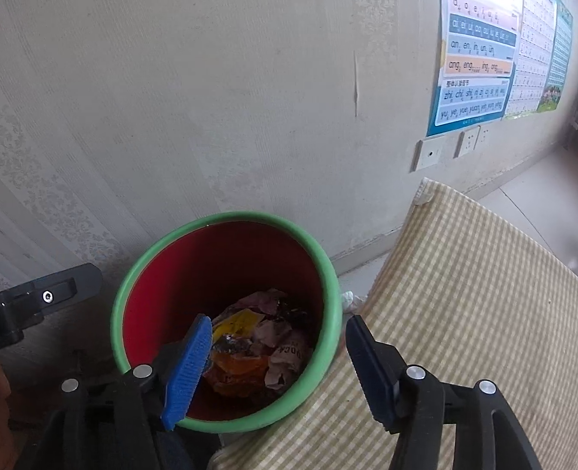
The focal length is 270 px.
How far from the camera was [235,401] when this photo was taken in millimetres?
313

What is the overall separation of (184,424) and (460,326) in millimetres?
281

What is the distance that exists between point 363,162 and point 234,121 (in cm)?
26.6

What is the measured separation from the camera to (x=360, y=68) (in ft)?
1.07

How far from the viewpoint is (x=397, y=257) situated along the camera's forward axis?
281 millimetres

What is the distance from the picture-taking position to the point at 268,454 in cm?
17.0

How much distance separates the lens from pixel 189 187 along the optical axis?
364 mm

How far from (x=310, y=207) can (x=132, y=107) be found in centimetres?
36.3

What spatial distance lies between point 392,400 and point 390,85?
0.45 metres

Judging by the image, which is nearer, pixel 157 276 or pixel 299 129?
pixel 157 276

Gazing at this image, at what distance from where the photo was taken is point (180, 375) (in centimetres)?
7.4

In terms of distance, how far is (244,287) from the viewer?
41.5cm

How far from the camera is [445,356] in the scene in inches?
7.99

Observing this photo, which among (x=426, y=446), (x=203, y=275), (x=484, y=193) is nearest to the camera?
(x=426, y=446)

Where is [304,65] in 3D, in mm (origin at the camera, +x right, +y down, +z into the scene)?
(22, -223, 296)

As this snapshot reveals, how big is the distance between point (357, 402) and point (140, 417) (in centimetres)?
20.5

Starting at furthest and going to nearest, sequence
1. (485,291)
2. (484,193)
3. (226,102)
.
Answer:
(484,193) > (226,102) > (485,291)

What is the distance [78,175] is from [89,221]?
3.32 inches

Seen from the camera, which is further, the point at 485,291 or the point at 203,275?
the point at 203,275

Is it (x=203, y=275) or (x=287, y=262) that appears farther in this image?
(x=203, y=275)

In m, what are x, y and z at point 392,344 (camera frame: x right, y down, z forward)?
(0.100, 0.102, 0.222)

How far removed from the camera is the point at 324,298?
22.0cm

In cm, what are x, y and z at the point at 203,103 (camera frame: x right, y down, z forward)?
(-10.3, -16.4, 28.3)
